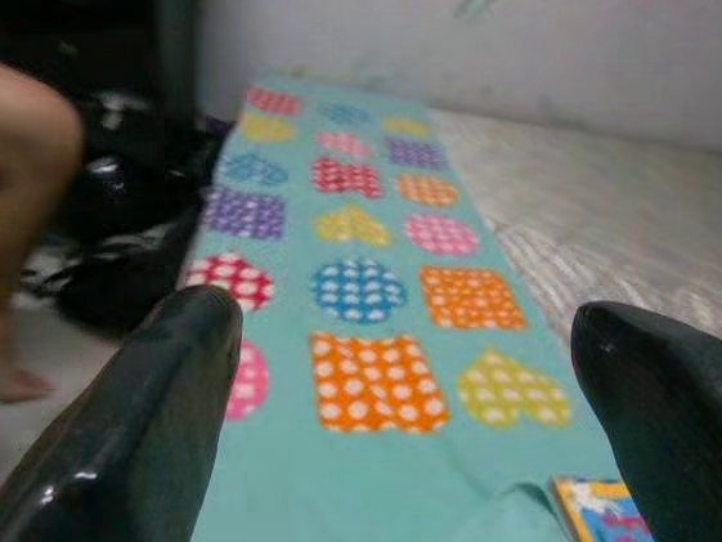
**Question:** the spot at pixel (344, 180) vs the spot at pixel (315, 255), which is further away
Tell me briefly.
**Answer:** The spot at pixel (344, 180) is the farther one.

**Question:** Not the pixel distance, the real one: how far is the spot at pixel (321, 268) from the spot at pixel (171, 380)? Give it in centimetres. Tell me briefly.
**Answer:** Approximately 62.9 cm.

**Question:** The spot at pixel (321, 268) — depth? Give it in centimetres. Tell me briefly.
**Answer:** Close to 69.6 cm.

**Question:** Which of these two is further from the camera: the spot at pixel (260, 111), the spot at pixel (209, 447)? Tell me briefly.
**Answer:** Farther: the spot at pixel (260, 111)

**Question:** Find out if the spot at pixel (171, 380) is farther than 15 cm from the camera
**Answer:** Nope

